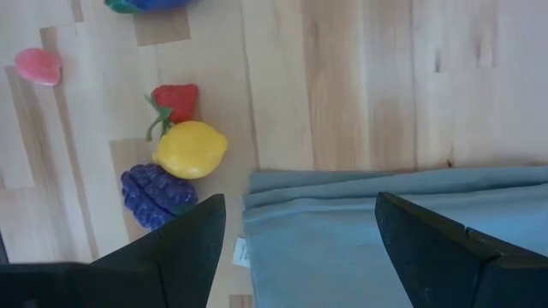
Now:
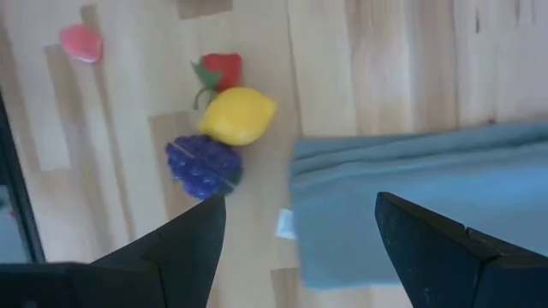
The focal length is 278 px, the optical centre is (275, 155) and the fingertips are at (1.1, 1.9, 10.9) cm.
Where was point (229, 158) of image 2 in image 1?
[181, 192]
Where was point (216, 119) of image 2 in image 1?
[168, 153]
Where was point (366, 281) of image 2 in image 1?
out of view
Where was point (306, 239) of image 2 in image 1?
[261, 267]
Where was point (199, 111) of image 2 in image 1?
[153, 143]
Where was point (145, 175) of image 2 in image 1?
[107, 198]
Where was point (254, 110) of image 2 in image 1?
[206, 146]
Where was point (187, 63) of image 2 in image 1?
[142, 94]
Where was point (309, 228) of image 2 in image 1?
[264, 257]
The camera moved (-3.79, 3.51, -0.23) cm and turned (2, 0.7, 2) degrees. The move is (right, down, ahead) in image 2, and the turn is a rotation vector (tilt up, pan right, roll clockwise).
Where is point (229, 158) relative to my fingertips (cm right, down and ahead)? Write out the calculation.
In image 1: (181, 192)
Lens distortion: small
With the camera's turn undone = (181, 192) rotated by (-2, -0.7, -2) degrees = (178, 205)
Parallax in x = 178 − 229 = -51 px
Pixels from centre = 178 − 275 = -97 px
Depth = (focal length × move right − pixels from centre × move ahead) / parallax = (278 × (-3.79) − (-97) × (-0.23)) / (-51) = (-1053.62 − 22.31) / (-51) = -1075.93 / (-51) = 21.1 cm
Right of the camera = (x − centre x) × depth / focal length = (229 − 275) × 21.1 / 278 = -3.5 cm
Down from the camera = (y − centre y) × depth / focal length = (158 − 155) × 21.1 / 278 = 0.2 cm
Offset = (right, down, depth) − fingertips = (-3.5, 0.2, 21.1) − (1.1, 1.9, 10.9) = (-4.6, -1.7, 10.2) cm
Between the fingers? no
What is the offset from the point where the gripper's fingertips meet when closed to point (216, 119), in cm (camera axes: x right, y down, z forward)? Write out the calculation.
In image 1: (168, 153)
Lens distortion: small
With the camera's turn undone = (168, 153) rotated by (-2, -0.7, -2) degrees = (164, 167)
Parallax in x = 164 − 216 = -52 px
Pixels from centre = 164 − 275 = -111 px
Depth = (focal length × move right − pixels from centre × move ahead) / parallax = (278 × (-3.79) − (-111) × (-0.23)) / (-52) = (-1053.62 − 25.53) / (-52) = -1079.15 / (-52) = 20.8 cm
Right of the camera = (x − centre x) × depth / focal length = (216 − 275) × 20.8 / 278 = -4.4 cm
Down from the camera = (y − centre y) × depth / focal length = (119 − 155) × 20.8 / 278 = -2.7 cm
Offset = (right, down, depth) − fingertips = (-4.4, -2.7, 20.8) − (1.1, 1.9, 10.9) = (-5.5, -4.6, 9.9) cm
Between the fingers? no
